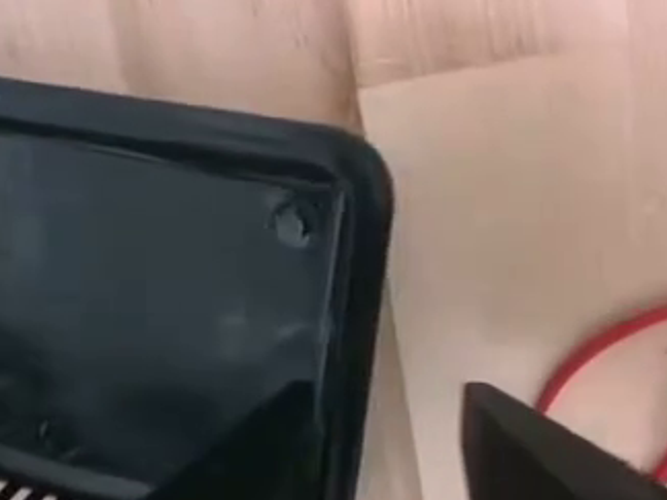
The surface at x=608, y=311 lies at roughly 12.3 cm from the camera.
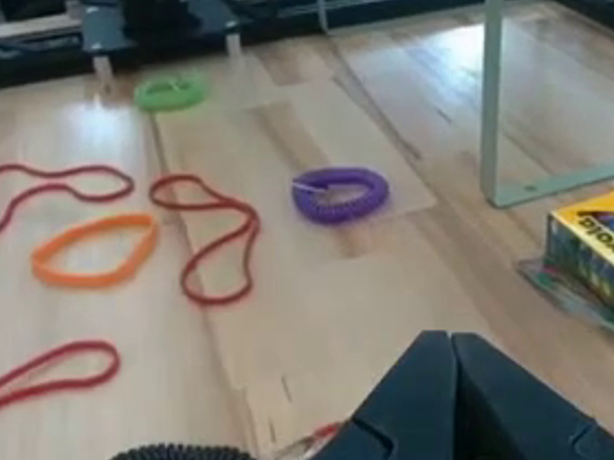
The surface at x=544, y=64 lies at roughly 54.0 cm from the camera.
